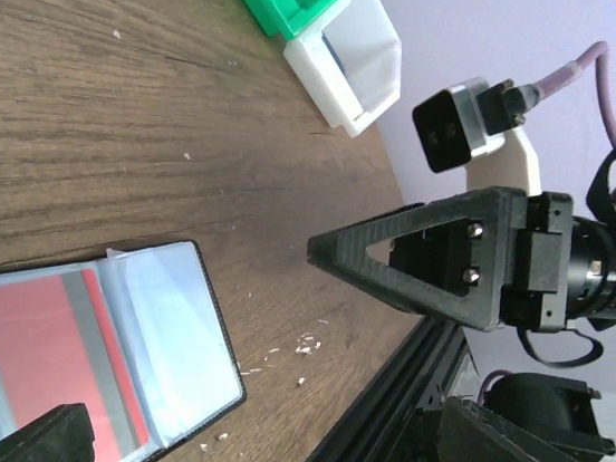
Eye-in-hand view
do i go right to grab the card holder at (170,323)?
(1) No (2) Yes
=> (1)
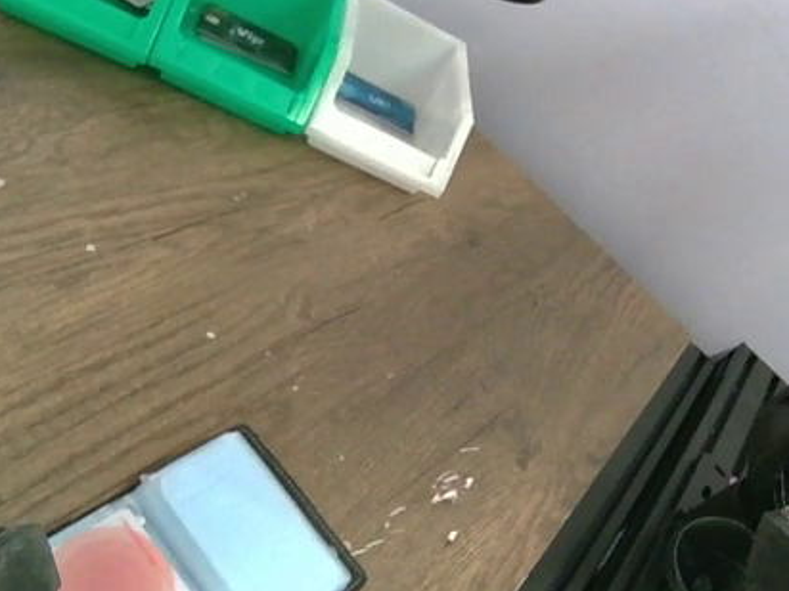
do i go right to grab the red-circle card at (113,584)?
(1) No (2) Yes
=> (1)
